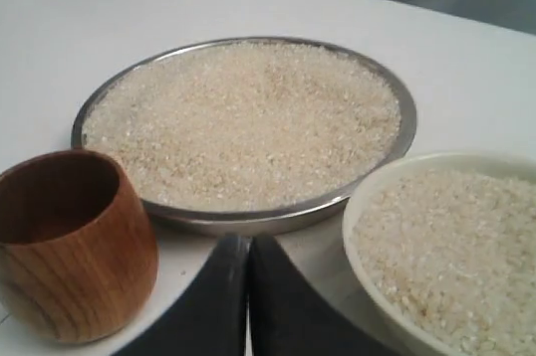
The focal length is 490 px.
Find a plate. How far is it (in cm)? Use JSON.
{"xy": [400, 147], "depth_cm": 29.8}
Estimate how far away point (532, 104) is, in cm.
38.1
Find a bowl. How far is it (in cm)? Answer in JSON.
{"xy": [391, 322], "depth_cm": 19.7}
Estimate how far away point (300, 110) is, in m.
0.350
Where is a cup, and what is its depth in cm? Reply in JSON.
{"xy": [62, 240], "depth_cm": 19.4}
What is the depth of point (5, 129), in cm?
41.2
